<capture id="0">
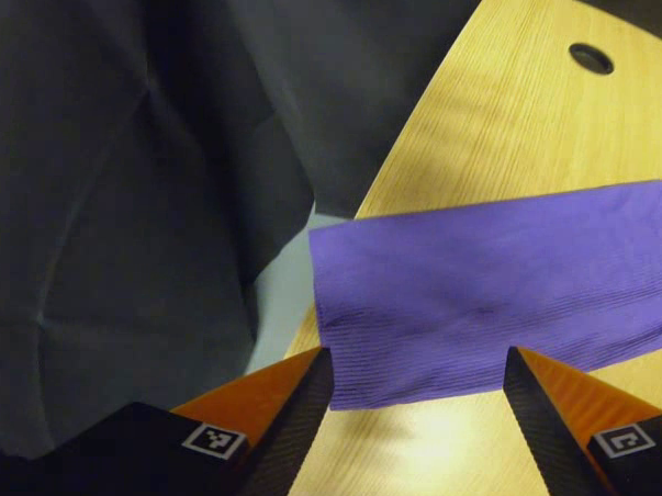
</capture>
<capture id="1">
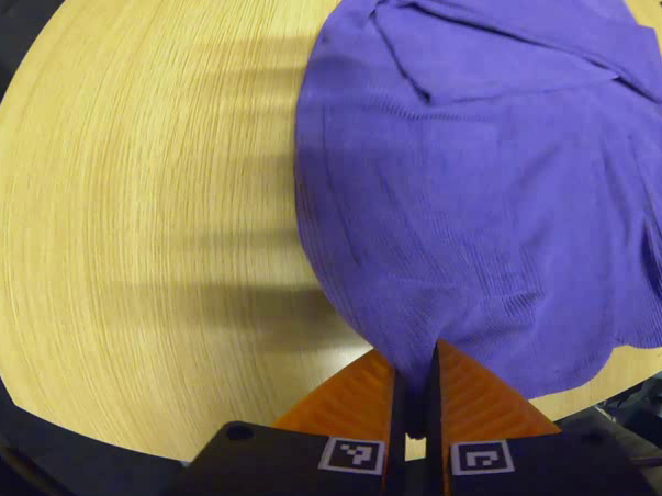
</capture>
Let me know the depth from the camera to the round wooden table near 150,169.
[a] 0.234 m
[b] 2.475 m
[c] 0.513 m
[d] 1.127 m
[a]
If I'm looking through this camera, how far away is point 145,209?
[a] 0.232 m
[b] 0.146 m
[a]
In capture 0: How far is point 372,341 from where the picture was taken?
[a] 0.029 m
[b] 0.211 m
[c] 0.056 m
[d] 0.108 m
[b]
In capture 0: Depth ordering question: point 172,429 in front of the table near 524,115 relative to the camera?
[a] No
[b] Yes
[b]
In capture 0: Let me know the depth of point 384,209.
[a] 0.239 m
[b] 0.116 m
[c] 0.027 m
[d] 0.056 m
[a]
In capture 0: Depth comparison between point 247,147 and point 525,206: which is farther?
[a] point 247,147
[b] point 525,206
[a]
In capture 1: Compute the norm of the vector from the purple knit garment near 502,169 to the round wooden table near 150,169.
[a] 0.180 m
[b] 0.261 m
[b]
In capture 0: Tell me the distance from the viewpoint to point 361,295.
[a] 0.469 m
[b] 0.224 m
[b]
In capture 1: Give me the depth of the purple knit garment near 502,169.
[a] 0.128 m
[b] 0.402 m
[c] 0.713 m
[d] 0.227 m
[d]
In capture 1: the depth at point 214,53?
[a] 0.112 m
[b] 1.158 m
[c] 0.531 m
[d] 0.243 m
[d]
